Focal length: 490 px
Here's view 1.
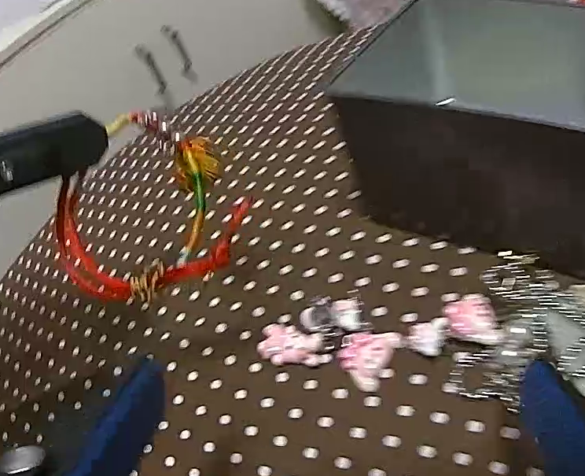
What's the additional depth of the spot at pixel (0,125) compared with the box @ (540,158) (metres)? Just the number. 0.484
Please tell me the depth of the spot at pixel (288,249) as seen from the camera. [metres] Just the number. 0.219
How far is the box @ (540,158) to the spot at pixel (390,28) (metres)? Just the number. 0.097
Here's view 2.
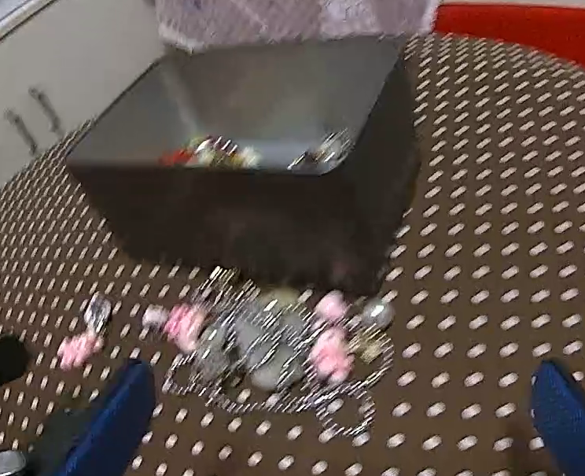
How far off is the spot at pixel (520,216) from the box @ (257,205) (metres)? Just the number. 0.114
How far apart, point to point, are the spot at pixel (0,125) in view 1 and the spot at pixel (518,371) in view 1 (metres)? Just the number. 0.728
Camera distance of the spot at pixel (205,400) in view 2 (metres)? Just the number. 0.181
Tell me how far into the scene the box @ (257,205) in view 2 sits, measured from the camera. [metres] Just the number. 0.173
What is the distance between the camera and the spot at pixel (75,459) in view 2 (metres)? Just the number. 0.072
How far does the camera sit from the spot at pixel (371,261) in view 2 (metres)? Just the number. 0.183
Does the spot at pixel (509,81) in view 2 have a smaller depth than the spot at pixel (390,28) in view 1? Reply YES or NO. NO.
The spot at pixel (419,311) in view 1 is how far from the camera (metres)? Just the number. 0.176
